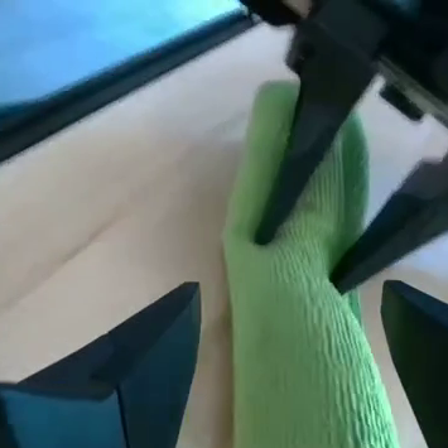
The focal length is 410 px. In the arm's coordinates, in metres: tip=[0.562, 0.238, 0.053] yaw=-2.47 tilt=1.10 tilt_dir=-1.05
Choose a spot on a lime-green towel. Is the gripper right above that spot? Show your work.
Lime-green towel: at (288, 297)
Spot straight below the gripper: (249, 363)
Offset right in the image: about 0.011 m
Offset up in the image: about 0.020 m
Image right, in the arm's axes = (cos(yaw), sin(yaw)) = (cos(-2.47), sin(-2.47)) = (-0.783, -0.622)
Image up, in the arm's axes = (-sin(yaw), cos(yaw)) = (0.622, -0.783)
Move = offset right * image right + offset up * image up = 0.011 * (-0.783, -0.622) + 0.020 * (0.622, -0.783) = (0.004, -0.023) m
New position = tip + move = (0.562, 0.238) + (0.004, -0.023) = (0.566, 0.215) m
Distance to move = sqrt(0.004^2 + (-0.023)^2) = 0.023 m
Lined up (within 0.02 m)? 0.023 >= 0.02, so no
